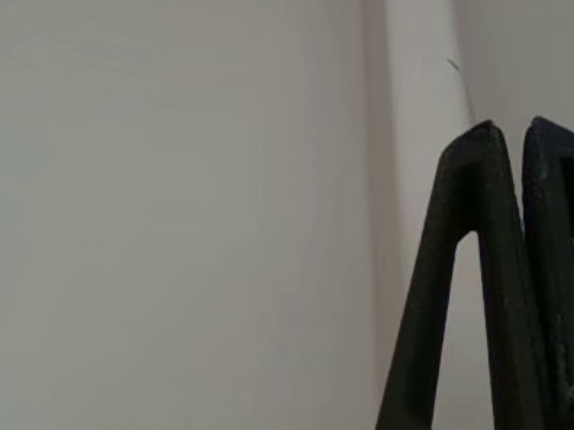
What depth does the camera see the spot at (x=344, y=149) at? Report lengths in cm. About 27.8 centimeters.
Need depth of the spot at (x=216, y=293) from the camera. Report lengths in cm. About 25.2 centimeters.
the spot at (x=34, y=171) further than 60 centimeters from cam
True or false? False.
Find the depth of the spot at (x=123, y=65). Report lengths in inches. About 12.2 inches.
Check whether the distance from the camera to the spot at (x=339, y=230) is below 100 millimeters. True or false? False.
